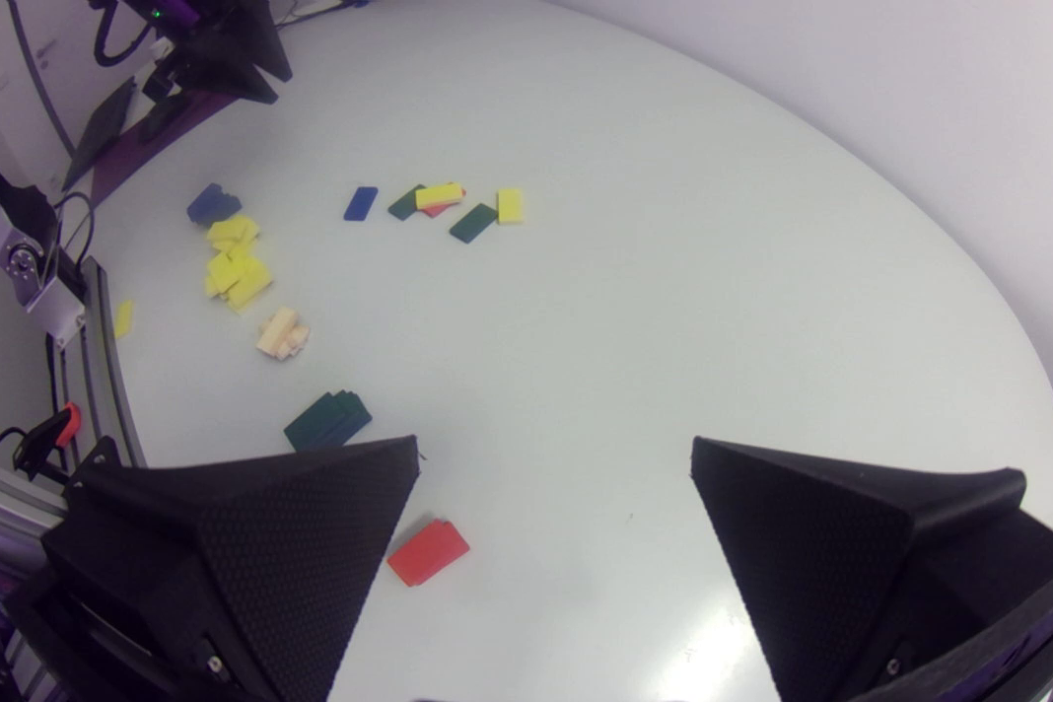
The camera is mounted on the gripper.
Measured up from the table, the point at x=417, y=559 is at 0.017 m.
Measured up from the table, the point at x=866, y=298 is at 0.000 m.
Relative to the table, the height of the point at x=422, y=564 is 0.017 m.
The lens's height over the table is 0.281 m.
